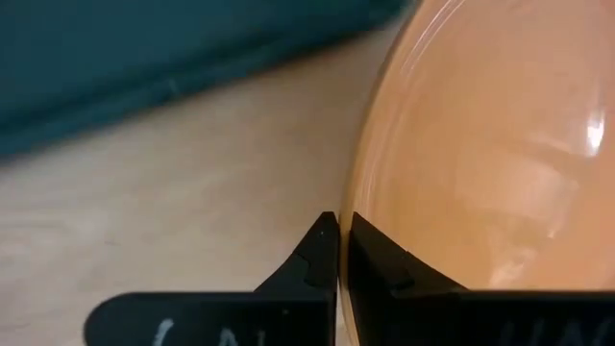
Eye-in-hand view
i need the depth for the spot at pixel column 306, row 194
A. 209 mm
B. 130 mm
A

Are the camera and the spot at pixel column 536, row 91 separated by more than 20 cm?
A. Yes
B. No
B

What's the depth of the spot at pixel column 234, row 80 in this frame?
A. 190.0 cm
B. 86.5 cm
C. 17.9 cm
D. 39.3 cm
C

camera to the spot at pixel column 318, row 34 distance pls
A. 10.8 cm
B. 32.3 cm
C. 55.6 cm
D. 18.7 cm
D

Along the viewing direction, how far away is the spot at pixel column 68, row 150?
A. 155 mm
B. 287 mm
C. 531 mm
A

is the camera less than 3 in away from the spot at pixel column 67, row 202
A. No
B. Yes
A

